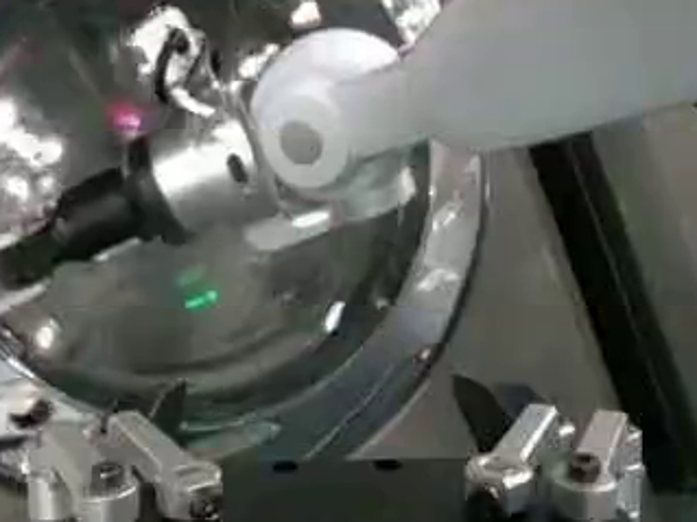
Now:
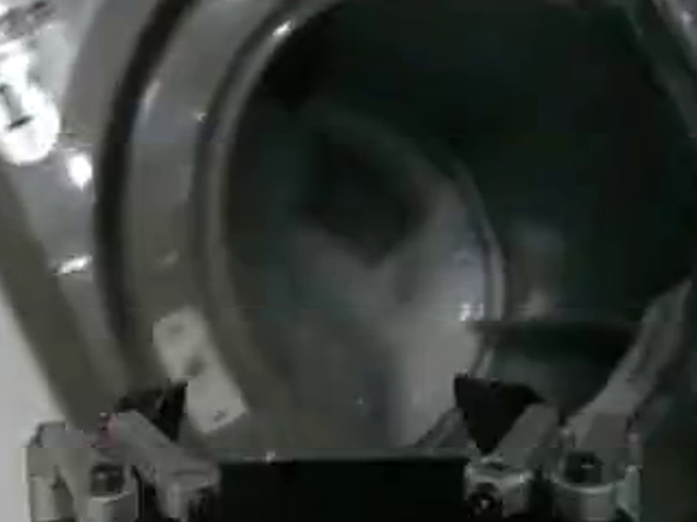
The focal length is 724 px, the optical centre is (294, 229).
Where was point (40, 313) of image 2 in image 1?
out of view
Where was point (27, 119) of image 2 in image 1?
out of view
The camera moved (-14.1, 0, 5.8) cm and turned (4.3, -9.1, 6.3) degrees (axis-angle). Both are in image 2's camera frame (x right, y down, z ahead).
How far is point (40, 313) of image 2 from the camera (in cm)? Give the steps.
Match in image 1: out of view, so can't triangulate
Depth by eye ≈ 46.6 cm
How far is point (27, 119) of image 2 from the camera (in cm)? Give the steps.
Match in image 1: out of view, so can't triangulate
Depth by eye ≈ 47.5 cm
